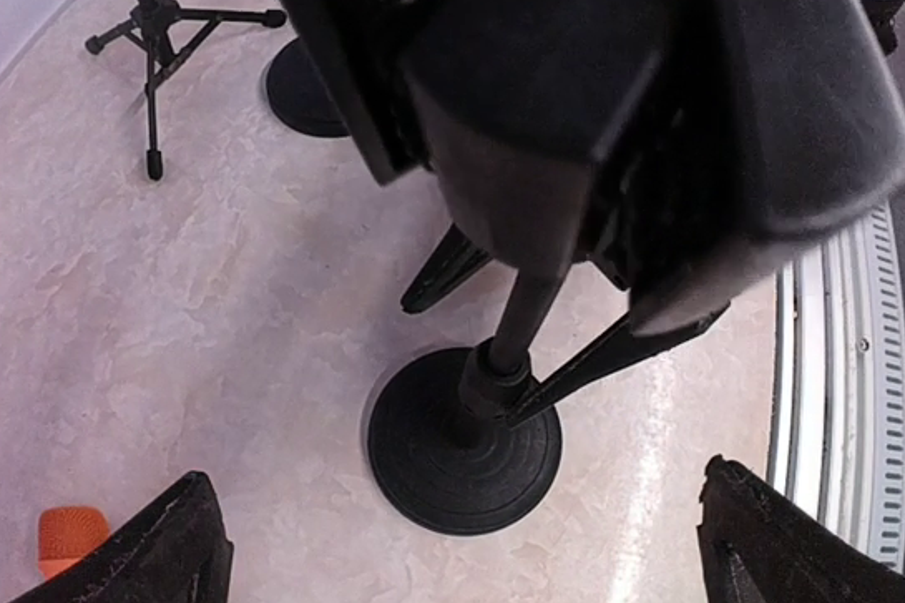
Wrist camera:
If the image were cropped to keep only x >= width / 2, would the part of the tripod stand at (156, 10) be cut out?
Answer: yes
Moving the tripod stand at (156, 10) which way, left or right, would make it less off-centre in the picture?
Answer: right
